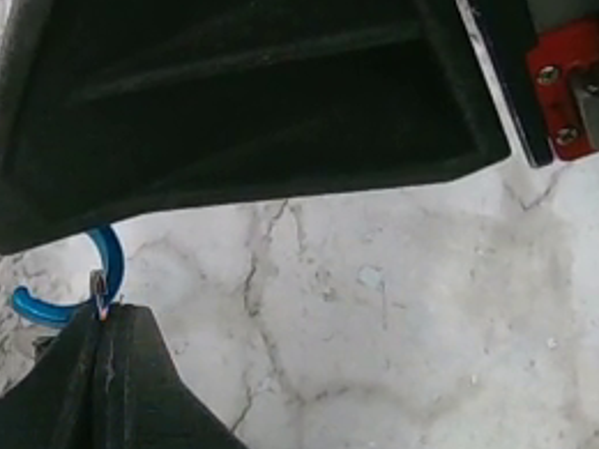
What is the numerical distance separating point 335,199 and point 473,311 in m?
0.055

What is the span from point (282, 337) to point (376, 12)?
0.179 m

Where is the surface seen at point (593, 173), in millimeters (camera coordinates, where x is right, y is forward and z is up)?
(96, 319, 17)

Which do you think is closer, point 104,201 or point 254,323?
point 104,201

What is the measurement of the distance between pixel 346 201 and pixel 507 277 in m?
0.055

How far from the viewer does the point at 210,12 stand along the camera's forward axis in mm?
112

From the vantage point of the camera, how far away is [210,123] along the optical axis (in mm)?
126

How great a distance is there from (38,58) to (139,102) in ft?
0.050

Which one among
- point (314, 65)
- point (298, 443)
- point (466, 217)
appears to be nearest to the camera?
point (314, 65)

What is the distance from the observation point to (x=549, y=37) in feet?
0.317

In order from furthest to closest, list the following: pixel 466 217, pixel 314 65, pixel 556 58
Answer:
pixel 466 217 > pixel 314 65 > pixel 556 58

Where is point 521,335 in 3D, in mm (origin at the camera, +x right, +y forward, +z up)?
(67, 291, -34)

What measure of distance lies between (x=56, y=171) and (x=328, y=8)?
4.8 cm

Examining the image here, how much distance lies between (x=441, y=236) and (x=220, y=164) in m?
0.177

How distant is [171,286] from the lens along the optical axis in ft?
0.891

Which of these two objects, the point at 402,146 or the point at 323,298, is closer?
the point at 402,146

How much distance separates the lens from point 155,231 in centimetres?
27.7

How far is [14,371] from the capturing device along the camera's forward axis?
0.251 meters

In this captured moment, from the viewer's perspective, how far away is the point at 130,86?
0.118 metres

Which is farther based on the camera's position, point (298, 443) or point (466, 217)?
point (466, 217)

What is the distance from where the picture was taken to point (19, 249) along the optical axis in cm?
14.2

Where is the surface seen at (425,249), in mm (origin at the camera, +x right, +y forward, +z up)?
(39, 295, -8)

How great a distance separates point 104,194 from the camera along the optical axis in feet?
0.441
